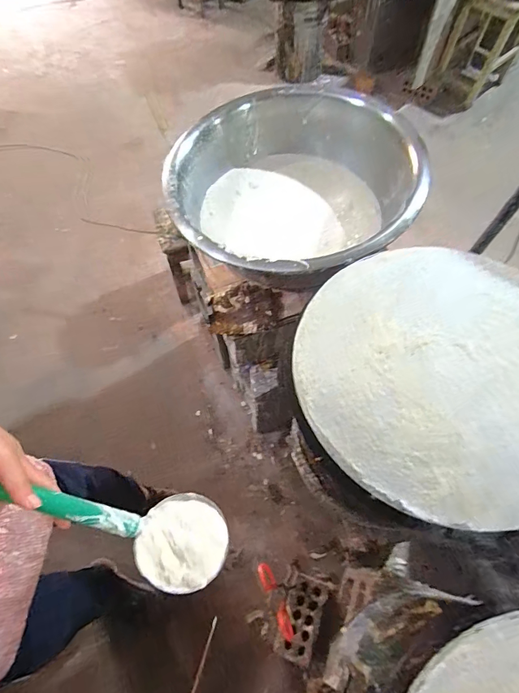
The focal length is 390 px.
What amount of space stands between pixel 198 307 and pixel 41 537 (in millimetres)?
1047

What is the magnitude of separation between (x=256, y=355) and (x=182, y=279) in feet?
2.326

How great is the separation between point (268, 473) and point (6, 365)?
1.017 metres

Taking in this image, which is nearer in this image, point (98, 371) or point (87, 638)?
point (87, 638)

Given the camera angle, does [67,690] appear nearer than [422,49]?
Yes

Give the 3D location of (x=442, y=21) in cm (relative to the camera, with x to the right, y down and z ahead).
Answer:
(90.6, -160.9, 193.7)

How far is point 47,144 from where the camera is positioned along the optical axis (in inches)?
87.09

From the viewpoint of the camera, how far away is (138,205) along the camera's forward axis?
5.800 ft

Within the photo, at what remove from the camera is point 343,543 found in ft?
3.784

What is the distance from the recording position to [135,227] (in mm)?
1762

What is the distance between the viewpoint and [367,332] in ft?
1.712

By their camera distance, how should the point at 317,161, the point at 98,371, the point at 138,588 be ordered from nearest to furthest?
the point at 317,161 < the point at 138,588 < the point at 98,371

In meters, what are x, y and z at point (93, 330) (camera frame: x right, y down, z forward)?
(-0.648, -0.060, 1.521)

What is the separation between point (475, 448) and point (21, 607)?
71.7 centimetres

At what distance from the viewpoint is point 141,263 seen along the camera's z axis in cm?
169.1

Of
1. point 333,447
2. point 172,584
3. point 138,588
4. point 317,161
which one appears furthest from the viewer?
point 138,588

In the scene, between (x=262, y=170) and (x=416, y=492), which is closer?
(x=416, y=492)

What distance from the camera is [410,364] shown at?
497 millimetres

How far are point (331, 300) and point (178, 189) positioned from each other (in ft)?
1.433

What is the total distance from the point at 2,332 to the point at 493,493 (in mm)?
1633

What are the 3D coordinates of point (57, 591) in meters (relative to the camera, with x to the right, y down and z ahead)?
(-0.525, 0.636, 1.017)

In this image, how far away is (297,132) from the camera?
0.942 meters

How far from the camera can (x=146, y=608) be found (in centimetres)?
111.9
